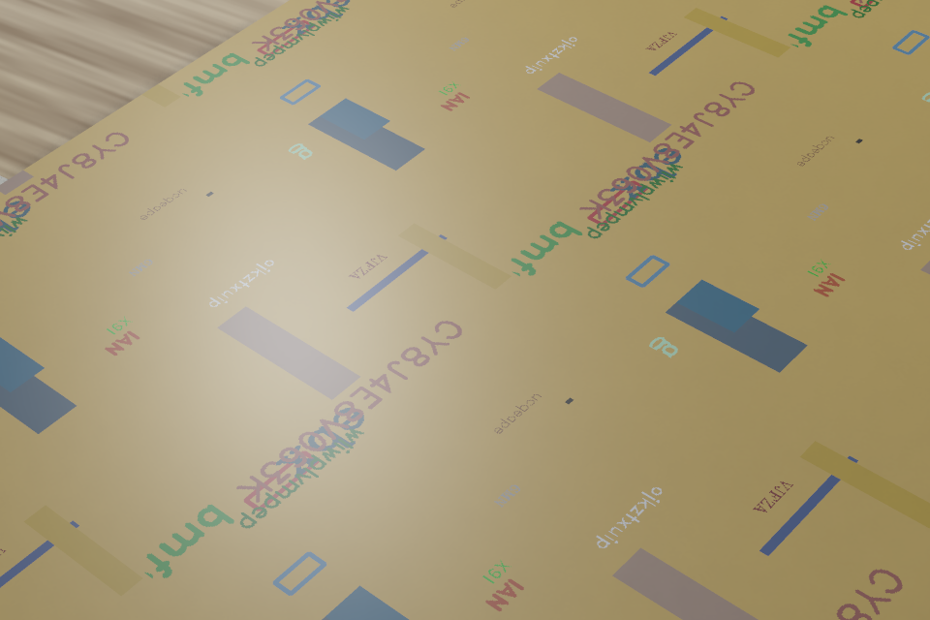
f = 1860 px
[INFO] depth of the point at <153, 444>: 30.9 cm
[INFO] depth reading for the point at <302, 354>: 32.2 cm
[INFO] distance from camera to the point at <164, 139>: 36.9 cm
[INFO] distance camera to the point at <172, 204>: 35.4 cm
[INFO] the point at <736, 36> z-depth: 38.4 cm
